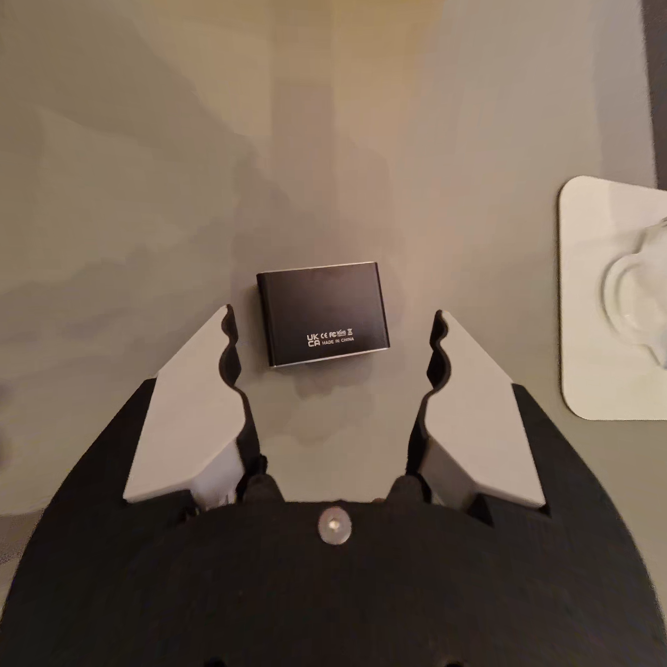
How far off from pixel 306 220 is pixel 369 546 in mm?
213

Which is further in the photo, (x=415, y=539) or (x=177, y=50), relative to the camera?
(x=177, y=50)

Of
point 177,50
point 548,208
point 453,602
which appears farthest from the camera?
point 548,208

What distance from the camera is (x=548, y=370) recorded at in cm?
25.0

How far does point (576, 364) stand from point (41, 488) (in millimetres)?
414

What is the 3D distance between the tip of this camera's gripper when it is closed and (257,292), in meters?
0.081

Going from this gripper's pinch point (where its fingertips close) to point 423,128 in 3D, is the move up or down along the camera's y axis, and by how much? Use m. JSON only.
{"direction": "up", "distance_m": 0.162}

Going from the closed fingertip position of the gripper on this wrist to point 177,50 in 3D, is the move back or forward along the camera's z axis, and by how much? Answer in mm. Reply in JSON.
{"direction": "forward", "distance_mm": 54}

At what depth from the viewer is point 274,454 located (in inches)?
7.98

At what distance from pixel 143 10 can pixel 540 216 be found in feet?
1.172

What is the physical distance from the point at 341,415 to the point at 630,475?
281 millimetres

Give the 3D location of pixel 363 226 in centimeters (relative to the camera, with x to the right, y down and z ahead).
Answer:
(2.4, -8.6, 22.6)

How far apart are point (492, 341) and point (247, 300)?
0.206 meters

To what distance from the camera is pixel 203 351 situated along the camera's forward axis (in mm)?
97

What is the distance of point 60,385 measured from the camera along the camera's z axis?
0.591 ft

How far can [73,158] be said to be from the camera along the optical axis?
18.9cm

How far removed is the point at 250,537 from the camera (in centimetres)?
4.8

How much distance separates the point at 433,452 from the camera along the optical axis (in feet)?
0.222

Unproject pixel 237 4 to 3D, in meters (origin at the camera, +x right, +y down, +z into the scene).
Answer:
(-0.075, -0.255, 0.217)

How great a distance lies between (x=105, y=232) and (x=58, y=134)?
71 millimetres

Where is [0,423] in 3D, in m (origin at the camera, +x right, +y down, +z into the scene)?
(-0.205, 0.055, 0.173)

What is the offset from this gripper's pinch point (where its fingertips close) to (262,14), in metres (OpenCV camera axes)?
(-0.057, -0.236, 0.068)

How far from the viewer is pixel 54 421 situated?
0.585 feet

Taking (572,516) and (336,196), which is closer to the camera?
(572,516)

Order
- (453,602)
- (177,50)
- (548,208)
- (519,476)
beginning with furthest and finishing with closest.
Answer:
(548,208) → (177,50) → (519,476) → (453,602)

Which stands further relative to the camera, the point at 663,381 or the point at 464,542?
the point at 663,381

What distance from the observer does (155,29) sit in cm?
20.4
